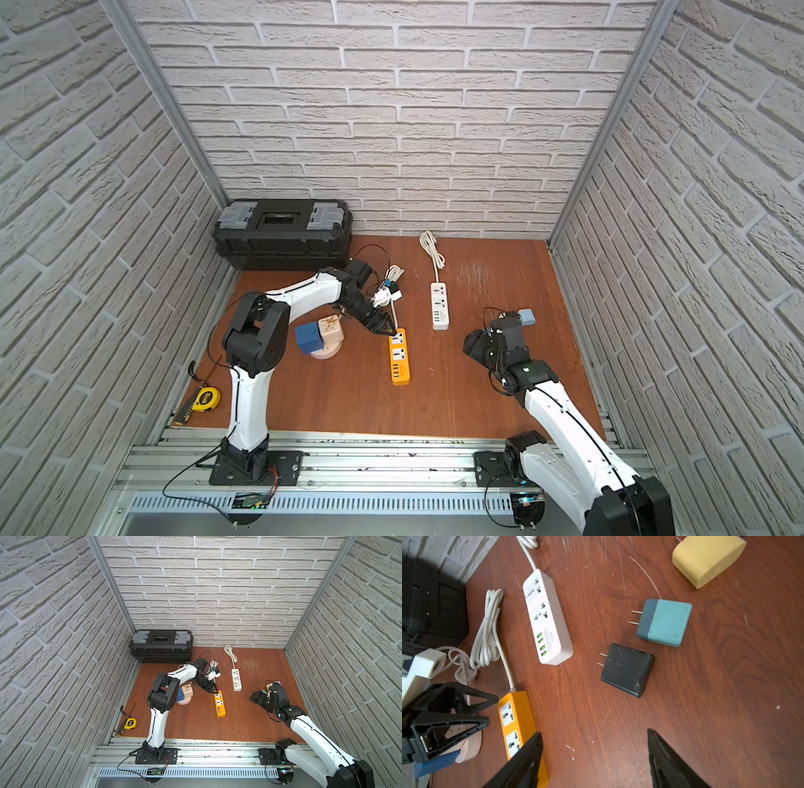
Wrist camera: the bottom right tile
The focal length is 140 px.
Seen from the camera, the orange socket strip @ (523, 702) lies at a depth of 26.5 cm.
The black plug @ (627, 669) is at a depth of 15.7 cm.
The actual distance between the orange socket strip @ (523, 702) and the teal plug @ (663, 622) is close to 26.4 cm.
